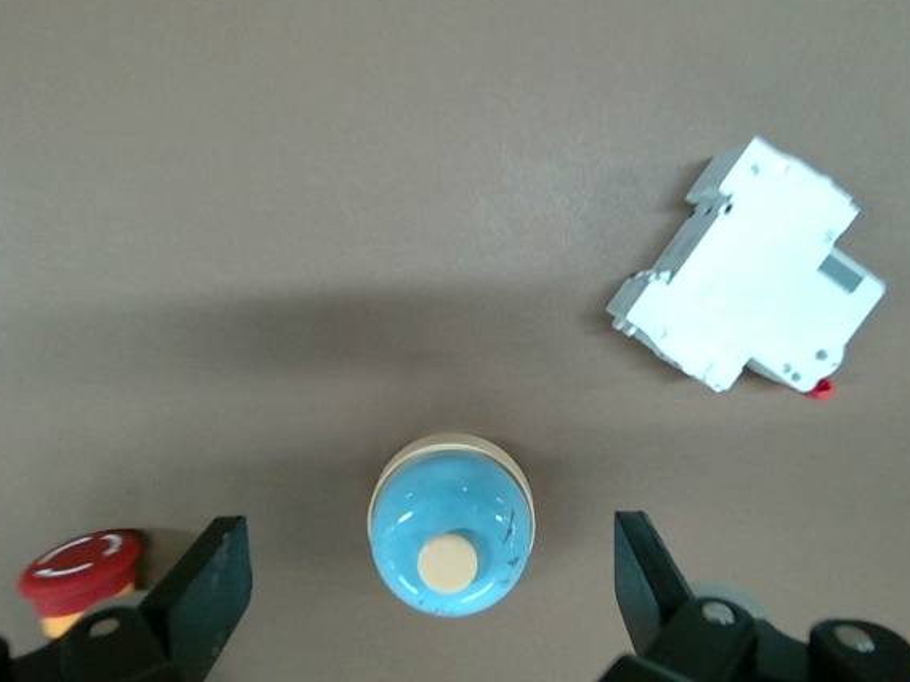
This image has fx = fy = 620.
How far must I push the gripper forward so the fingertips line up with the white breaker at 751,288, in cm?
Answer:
4.7
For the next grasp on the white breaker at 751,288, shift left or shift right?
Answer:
right
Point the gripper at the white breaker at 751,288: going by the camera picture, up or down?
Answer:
up
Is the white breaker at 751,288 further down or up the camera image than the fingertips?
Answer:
up
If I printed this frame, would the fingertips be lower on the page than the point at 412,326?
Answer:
yes
